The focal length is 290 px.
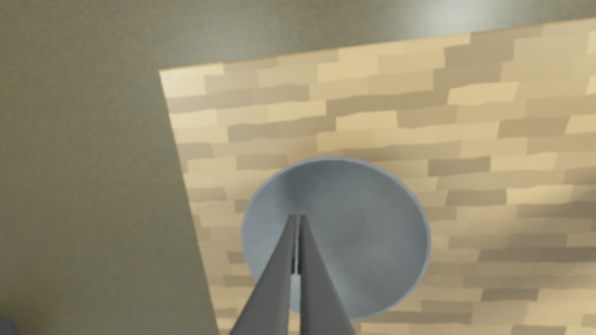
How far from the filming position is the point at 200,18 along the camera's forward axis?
1.055 m

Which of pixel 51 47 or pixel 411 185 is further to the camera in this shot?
pixel 51 47

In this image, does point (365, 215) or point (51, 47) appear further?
point (51, 47)

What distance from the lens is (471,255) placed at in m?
0.298

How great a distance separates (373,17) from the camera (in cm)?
98.2

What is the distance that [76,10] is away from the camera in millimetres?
1104

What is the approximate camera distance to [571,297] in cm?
29.8

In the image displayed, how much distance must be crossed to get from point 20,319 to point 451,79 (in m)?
2.476

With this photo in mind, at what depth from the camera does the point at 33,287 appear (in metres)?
1.595

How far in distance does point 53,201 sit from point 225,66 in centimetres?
160.8

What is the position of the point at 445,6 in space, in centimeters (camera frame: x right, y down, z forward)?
(48.6, -52.9, 94.7)

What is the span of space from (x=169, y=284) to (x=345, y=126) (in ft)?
4.973

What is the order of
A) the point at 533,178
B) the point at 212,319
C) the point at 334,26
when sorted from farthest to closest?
the point at 212,319
the point at 334,26
the point at 533,178

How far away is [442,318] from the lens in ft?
1.068

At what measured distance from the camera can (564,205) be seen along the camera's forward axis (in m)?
0.270

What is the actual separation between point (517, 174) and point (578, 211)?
0.229 ft

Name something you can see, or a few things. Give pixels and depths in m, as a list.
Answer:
- bowl (346, 229): 0.302 m

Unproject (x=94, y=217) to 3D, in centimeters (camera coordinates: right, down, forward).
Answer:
(-98.6, 24.1, 139.4)
